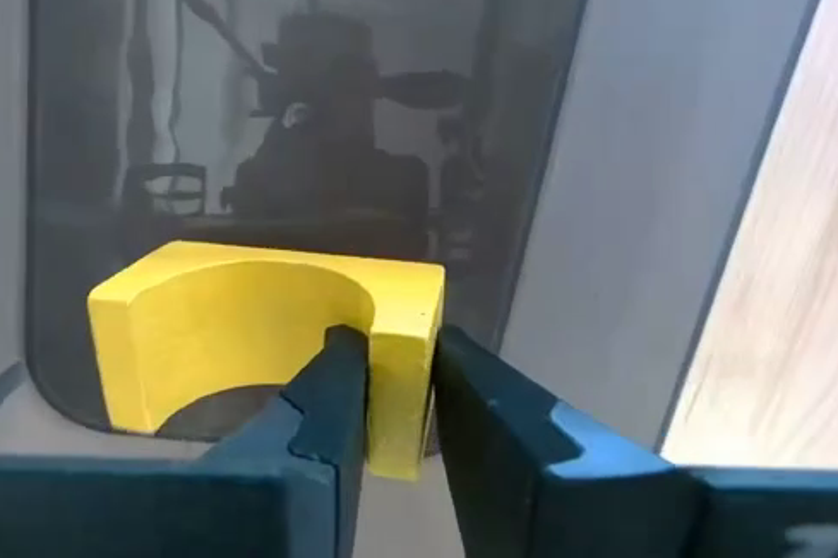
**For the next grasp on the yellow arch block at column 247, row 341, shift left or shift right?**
Left

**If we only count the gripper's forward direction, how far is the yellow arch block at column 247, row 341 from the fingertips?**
0.5 inches

